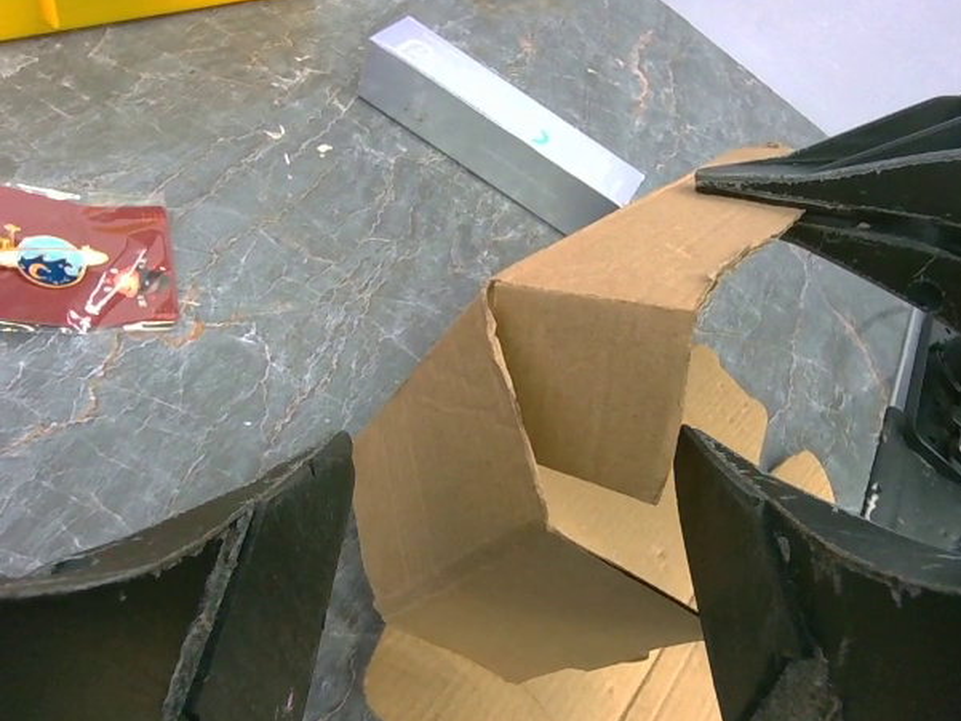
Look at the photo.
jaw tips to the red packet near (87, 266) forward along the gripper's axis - 102 millimetres
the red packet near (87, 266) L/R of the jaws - left
